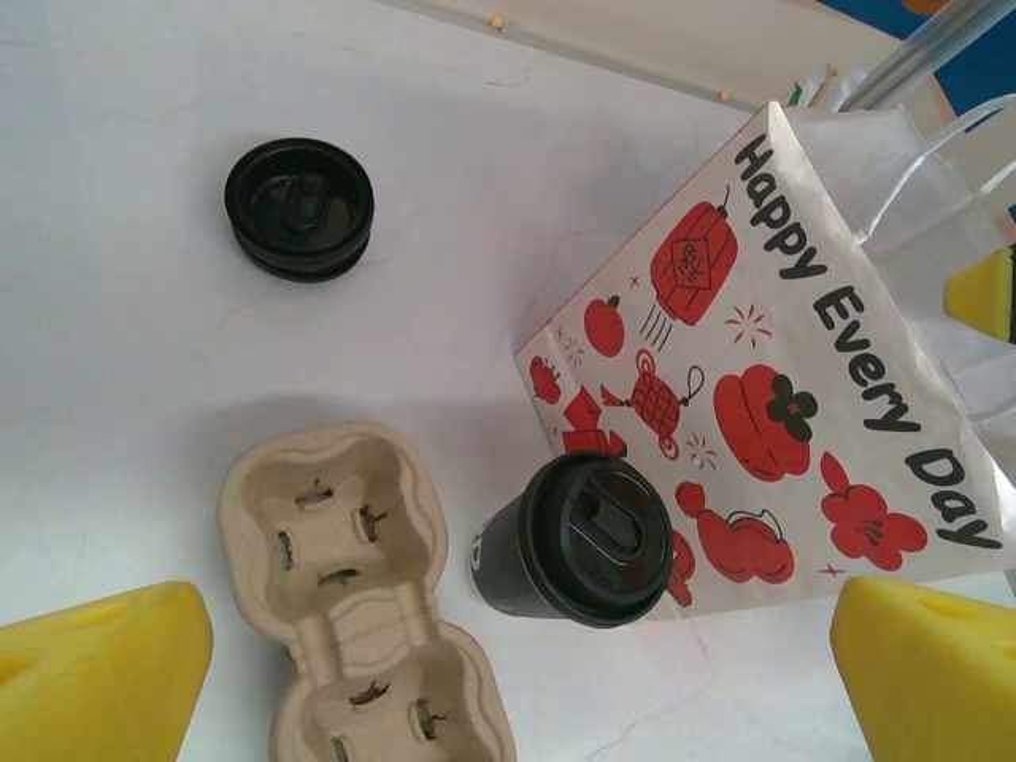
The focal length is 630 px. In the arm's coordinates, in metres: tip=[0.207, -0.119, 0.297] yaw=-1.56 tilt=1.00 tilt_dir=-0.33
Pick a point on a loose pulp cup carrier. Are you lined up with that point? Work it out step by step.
Loose pulp cup carrier: pixel (342, 596)
Spot straight below the gripper: (268, 672)
Error right in the picture: about 0.023 m
Error up in the picture: about 0.034 m
Picture right, in the arm's axes = (cos(yaw), sin(yaw)) = (cos(-1.56), sin(-1.56)) = (0.011, -1.000)
Picture up, in the arm's axes = (-sin(yaw), cos(yaw)) = (1.000, 0.011)
Move = error right * picture right + error up * picture up = 0.023 * (0.011, -1.000) + 0.034 * (1.000, 0.011) = (0.034, -0.023) m
New position = tip + move = (0.207, -0.119) + (0.034, -0.023) = (0.241, -0.142) m
Length of the move = sqrt(0.034^2 + (-0.023)^2) = 0.041 m
Lined up (within 0.02 m)? 0.041 >= 0.02, so no
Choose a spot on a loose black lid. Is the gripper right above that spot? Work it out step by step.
Loose black lid: pixel (299, 208)
Spot straight below the gripper: (268, 672)
Error right in the picture: about -0.028 m (measured in the arm's xy plane; from this camera angle, the point appears right of the landing spot)
Error up in the picture: about 0.273 m
Picture right, in the arm's axes = (cos(yaw), sin(yaw)) = (cos(-1.56), sin(-1.56)) = (0.011, -1.000)
Picture up, in the arm's axes = (-sin(yaw), cos(yaw)) = (1.000, 0.011)
Move = error right * picture right + error up * picture up = -0.028 * (0.011, -1.000) + 0.273 * (1.000, 0.011) = (0.273, 0.031) m
New position = tip + move = (0.207, -0.119) + (0.273, 0.031) = (0.480, -0.088) m
Length of the move = sqrt(0.273^2 + 0.031^2) = 0.275 m
Lined up (within 0.02 m)? 0.275 >= 0.02, so no
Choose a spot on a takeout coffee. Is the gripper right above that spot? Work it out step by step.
Takeout coffee: pixel (588, 542)
Spot straight below the gripper: (268, 672)
Error right in the picture: about 0.122 m
Error up in the picture: about 0.054 m
Picture right, in the arm's axes = (cos(yaw), sin(yaw)) = (cos(-1.56), sin(-1.56)) = (0.011, -1.000)
Picture up, in the arm's axes = (-sin(yaw), cos(yaw)) = (1.000, 0.011)
Move = error right * picture right + error up * picture up = 0.122 * (0.011, -1.000) + 0.054 * (1.000, 0.011) = (0.055, -0.121) m
New position = tip + move = (0.207, -0.119) + (0.055, -0.121) = (0.262, -0.240) m
Length of the move = sqrt(0.055^2 + (-0.121)^2) = 0.133 m
Lined up (within 0.02 m)? 0.133 >= 0.02, so no
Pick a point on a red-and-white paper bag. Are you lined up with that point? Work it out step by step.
Red-and-white paper bag: pixel (762, 365)
Spot straight below the gripper: (268, 672)
Error right in the picture: about 0.173 m
Error up in the picture: about 0.124 m
Picture right, in the arm's axes = (cos(yaw), sin(yaw)) = (cos(-1.56), sin(-1.56)) = (0.011, -1.000)
Picture up, in the arm's axes = (-sin(yaw), cos(yaw)) = (1.000, 0.011)
Move = error right * picture right + error up * picture up = 0.173 * (0.011, -1.000) + 0.124 * (1.000, 0.011) = (0.126, -0.172) m
New position = tip + move = (0.207, -0.119) + (0.126, -0.172) = (0.333, -0.291) m
Length of the move = sqrt(0.126^2 + (-0.172)^2) = 0.213 m
Lined up (within 0.02 m)? 0.213 >= 0.02, so no
